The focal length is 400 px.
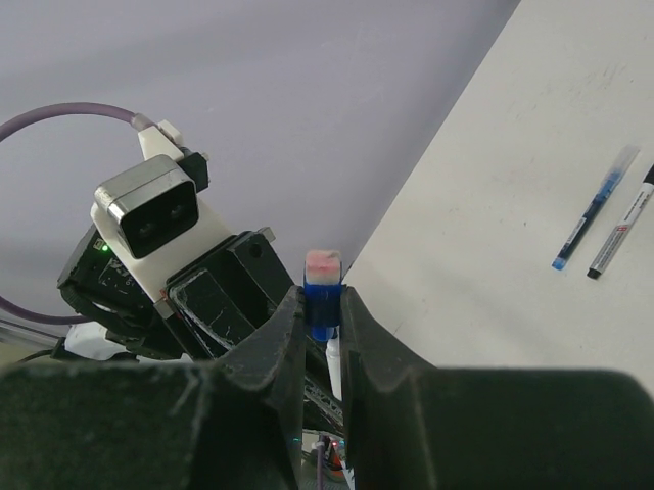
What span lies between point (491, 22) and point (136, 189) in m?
0.804

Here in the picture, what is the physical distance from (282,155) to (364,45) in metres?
0.242

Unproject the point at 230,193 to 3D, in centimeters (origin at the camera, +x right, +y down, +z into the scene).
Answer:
(-17.8, -9.9, 72.2)

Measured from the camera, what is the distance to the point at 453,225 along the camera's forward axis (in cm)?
57.0

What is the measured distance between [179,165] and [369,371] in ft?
0.574

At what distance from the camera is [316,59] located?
68.5cm

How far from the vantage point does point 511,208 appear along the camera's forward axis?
49.4cm

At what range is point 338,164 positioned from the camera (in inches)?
30.06

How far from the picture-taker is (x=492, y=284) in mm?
468

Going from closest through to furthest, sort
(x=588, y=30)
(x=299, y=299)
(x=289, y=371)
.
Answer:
(x=289, y=371) < (x=299, y=299) < (x=588, y=30)

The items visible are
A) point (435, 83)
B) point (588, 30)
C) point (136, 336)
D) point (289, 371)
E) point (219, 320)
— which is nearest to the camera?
point (289, 371)

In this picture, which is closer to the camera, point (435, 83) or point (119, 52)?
point (119, 52)

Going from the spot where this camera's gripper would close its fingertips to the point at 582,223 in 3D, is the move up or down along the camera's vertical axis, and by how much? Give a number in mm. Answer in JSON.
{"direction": "up", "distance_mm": 43}

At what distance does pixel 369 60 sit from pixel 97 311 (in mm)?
627

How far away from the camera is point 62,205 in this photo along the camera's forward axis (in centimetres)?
65.1

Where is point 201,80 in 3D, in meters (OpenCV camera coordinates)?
(-0.207, -0.273, 0.644)

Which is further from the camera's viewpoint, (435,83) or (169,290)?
(435,83)

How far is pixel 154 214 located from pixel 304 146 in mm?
564

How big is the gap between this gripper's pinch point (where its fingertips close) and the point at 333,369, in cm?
4.9

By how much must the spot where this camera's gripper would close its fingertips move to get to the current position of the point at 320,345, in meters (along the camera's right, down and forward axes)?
(-0.003, 0.033, 0.055)

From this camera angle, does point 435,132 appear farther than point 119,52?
Yes

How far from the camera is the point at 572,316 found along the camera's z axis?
374 millimetres

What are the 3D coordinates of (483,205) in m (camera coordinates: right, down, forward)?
(0.210, -0.057, 0.537)

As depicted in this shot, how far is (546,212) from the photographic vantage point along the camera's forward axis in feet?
1.476

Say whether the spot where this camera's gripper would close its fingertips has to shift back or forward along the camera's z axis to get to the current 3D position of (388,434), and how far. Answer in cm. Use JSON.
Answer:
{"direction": "back", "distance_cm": 9.6}

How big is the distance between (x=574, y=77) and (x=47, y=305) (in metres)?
0.898

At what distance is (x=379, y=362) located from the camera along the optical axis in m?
0.079
